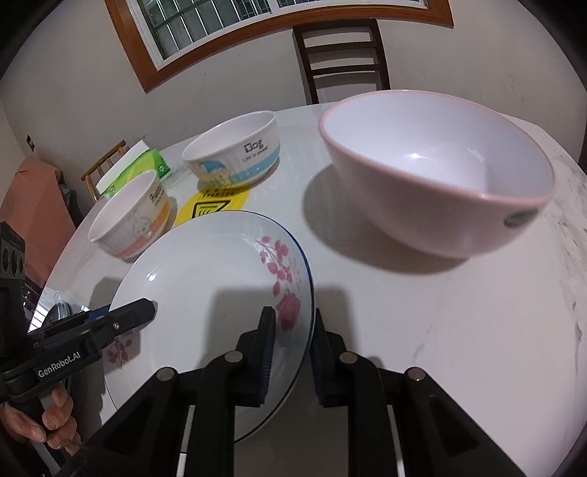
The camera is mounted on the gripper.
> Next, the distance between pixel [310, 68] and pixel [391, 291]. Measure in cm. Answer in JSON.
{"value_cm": 95.9}
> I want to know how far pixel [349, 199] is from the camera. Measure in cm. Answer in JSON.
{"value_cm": 18.8}
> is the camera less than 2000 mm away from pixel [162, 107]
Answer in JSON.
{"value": true}
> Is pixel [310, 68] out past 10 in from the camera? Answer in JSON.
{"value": true}
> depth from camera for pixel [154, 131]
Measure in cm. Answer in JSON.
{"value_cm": 100.6}
